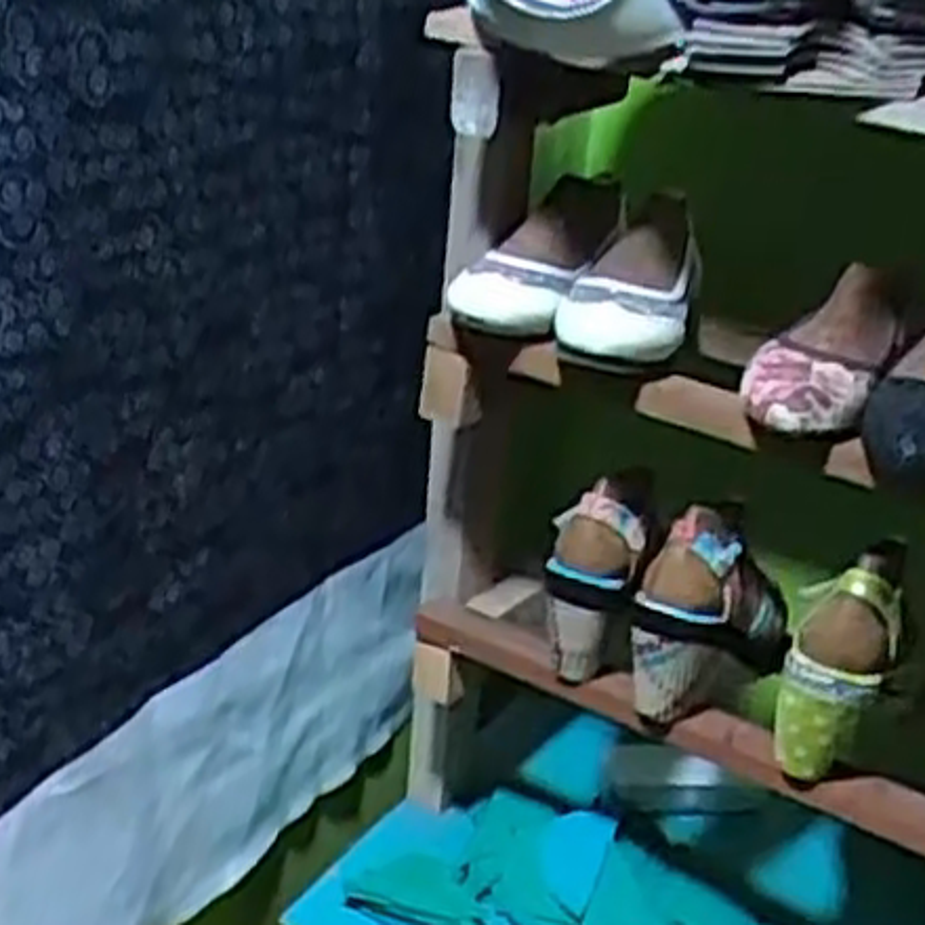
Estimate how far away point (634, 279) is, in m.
0.925
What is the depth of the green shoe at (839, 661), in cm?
93.1
